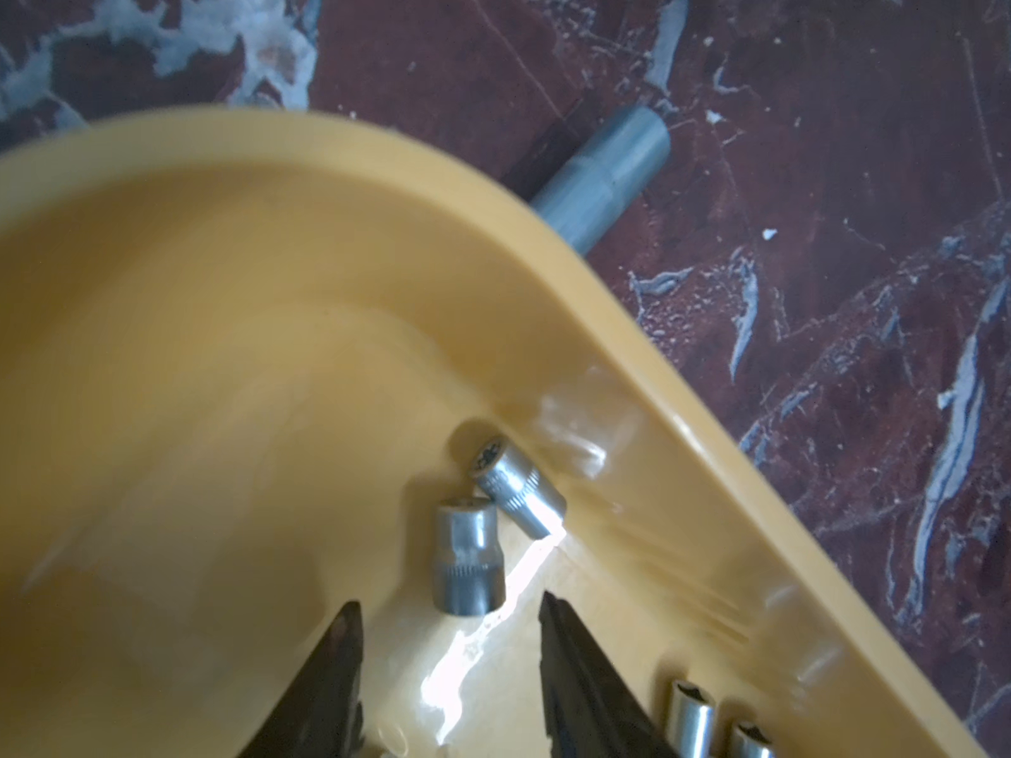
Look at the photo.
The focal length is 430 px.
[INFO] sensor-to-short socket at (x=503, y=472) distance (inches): 4
